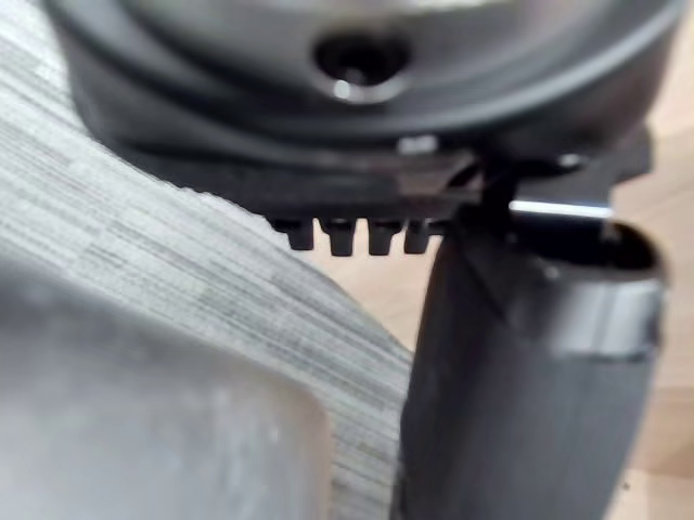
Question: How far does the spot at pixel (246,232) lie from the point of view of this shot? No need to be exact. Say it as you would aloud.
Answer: Forty-nine centimetres.

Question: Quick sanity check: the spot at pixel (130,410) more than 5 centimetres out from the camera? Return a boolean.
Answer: True

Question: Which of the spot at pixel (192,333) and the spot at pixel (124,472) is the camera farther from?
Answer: The spot at pixel (192,333).

